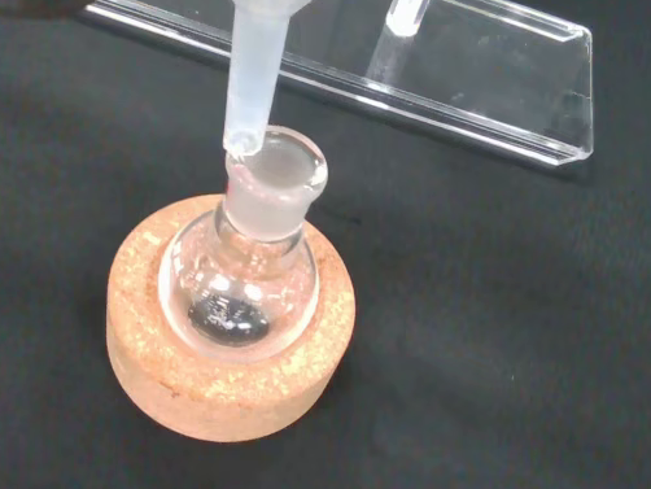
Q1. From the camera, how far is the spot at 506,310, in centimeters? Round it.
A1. 31 cm.

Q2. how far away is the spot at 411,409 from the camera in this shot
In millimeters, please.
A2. 275 mm or so.

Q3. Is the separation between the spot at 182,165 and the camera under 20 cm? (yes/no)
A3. no

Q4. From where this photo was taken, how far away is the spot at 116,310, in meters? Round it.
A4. 0.24 m.

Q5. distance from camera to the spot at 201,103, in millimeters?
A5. 332 mm, roughly.

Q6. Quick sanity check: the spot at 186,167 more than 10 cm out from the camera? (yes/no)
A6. yes

